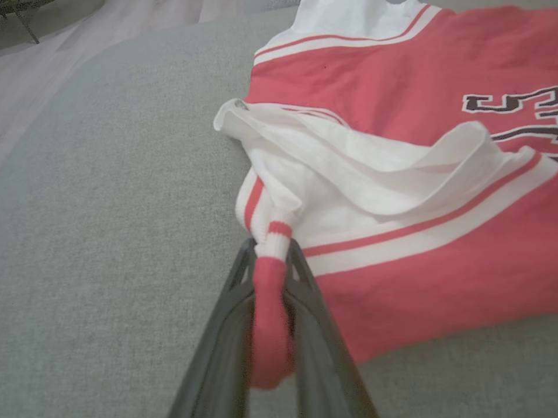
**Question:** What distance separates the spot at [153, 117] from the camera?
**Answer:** 23.2 centimetres.

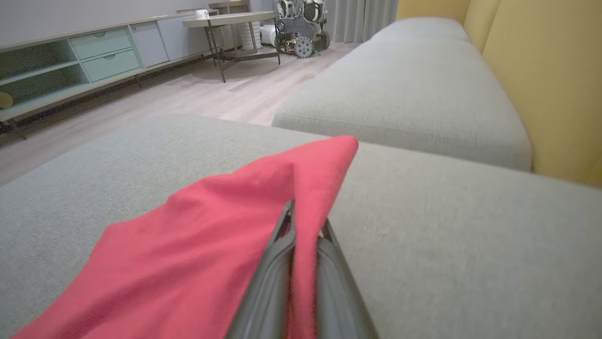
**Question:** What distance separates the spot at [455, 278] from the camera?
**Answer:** 17.5 centimetres.

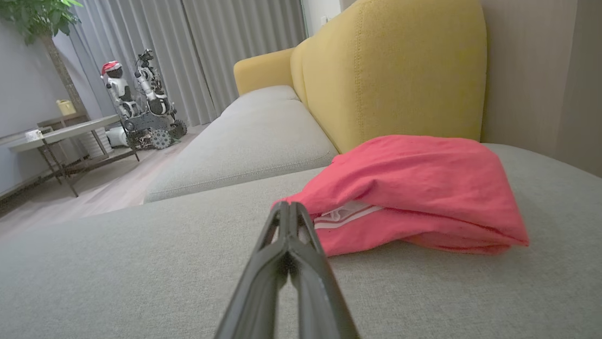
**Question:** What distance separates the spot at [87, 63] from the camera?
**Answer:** 327.0 centimetres.

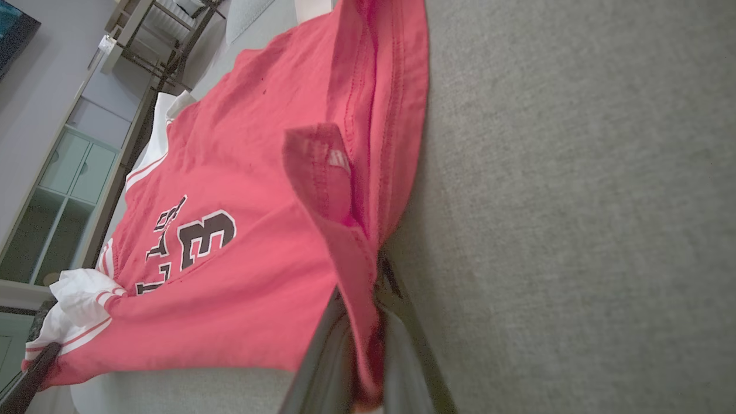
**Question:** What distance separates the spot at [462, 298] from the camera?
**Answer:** 10.8 centimetres.

